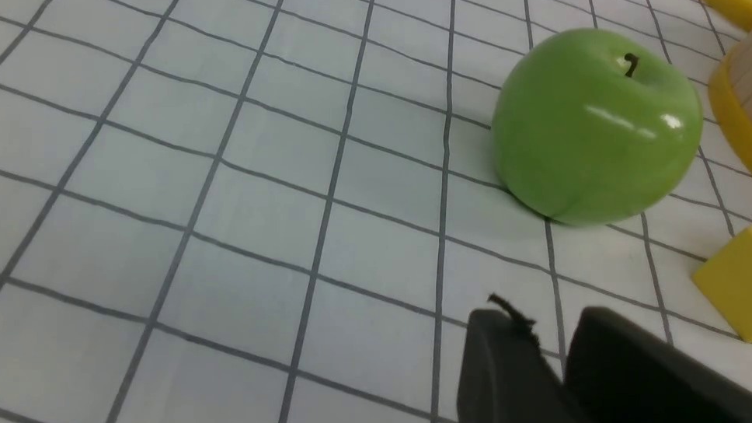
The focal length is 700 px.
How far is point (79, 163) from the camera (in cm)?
25.6
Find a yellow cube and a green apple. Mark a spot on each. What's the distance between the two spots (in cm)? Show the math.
Yellow cube: at (729, 278), depth ≈ 28.6 cm
Green apple: at (597, 117), depth ≈ 26.1 cm
Difference in the image plane ≈ 9.1 cm
Depth difference = 28.6 - 26.1 = 2.5 cm
Total distance = sqrt(difference in the image plane^2 + depth difference^2) = sqrt(9.1^2 + 2.5^2) = 9.4 cm
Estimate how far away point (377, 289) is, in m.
0.253
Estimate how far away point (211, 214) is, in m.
0.256
